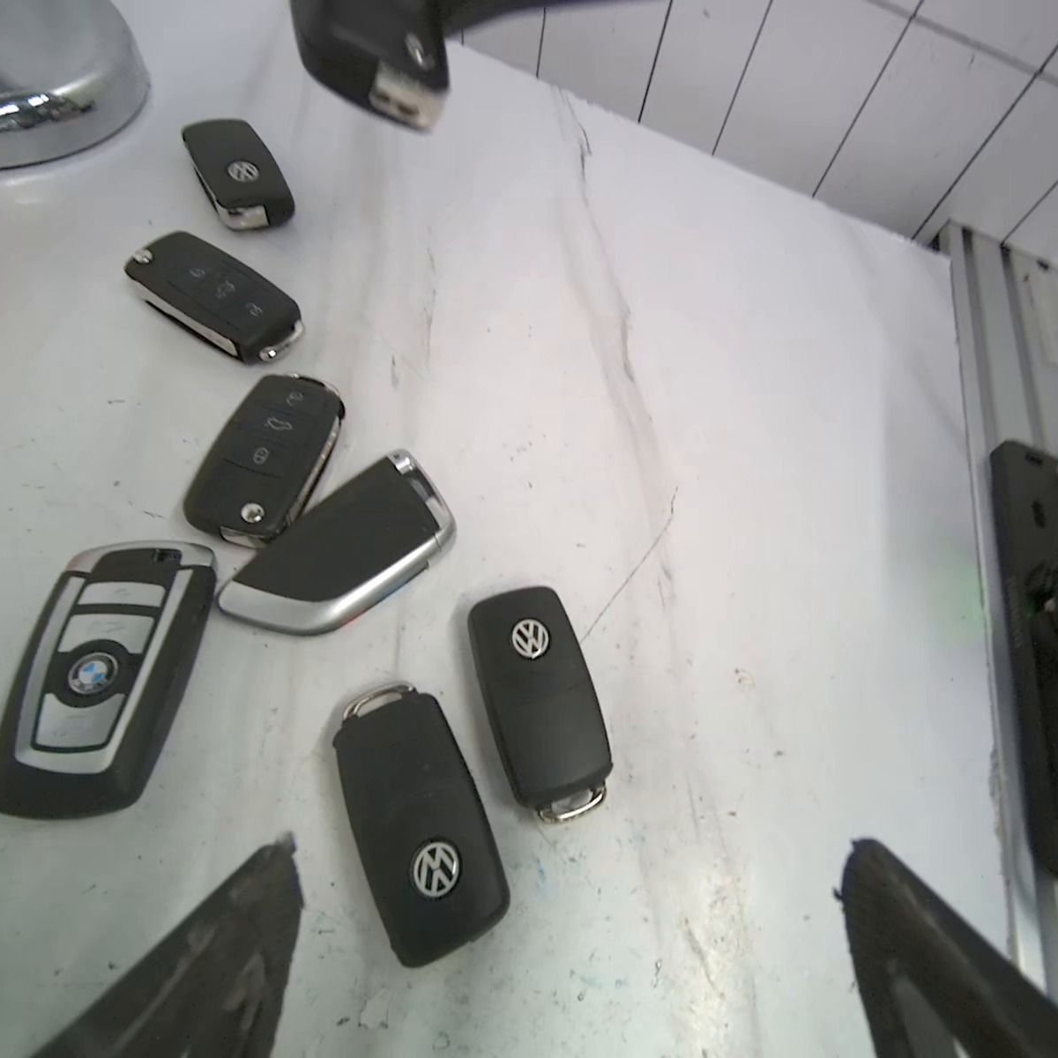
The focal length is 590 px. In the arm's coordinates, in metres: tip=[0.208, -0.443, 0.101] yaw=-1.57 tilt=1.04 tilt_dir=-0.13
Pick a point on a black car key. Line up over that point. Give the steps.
Black car key: pixel (409, 791)
Where the gripper would land: (503, 890)
Error right in the image ≈ -0.027 m
Error up in the image ≈ 0.022 m
Image right, in the arm's axes = (cos(yaw), sin(yaw)) = (cos(-1.57), sin(-1.57)) = (0.001, -1.000)
Image up, in the arm's axes = (-sin(yaw), cos(yaw)) = (1.000, 0.001)
Move = error right * image right + error up * image up = -0.027 * (0.001, -1.000) + 0.022 * (1.000, 0.001) = (0.022, 0.027) m
Goal = tip + move = (0.208, -0.443) + (0.022, 0.027) = (0.230, -0.416) m
Length of the move = sqrt(0.022^2 + 0.027^2) = 0.035 m
Lined up before moving (within 0.02 m)? 0.035 >= 0.02, so no
